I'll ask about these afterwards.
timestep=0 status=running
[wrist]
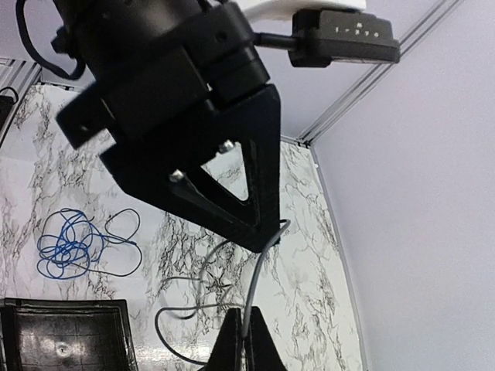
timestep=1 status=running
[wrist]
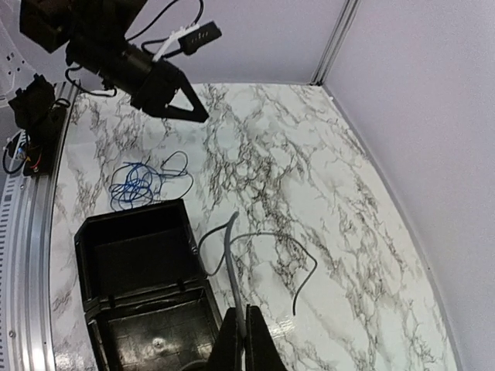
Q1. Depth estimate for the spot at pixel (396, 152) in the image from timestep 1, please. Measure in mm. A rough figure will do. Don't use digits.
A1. five hundred sixty-two millimetres

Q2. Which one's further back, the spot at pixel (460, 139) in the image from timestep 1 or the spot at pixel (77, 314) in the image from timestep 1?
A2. the spot at pixel (460, 139) in the image from timestep 1

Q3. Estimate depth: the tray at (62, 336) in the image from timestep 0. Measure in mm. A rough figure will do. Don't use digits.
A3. two hundred forty-seven millimetres

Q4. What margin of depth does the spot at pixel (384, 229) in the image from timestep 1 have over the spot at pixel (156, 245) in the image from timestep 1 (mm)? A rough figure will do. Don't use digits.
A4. one hundred five millimetres

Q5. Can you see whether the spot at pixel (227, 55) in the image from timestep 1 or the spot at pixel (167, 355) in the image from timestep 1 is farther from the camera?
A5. the spot at pixel (227, 55) in the image from timestep 1

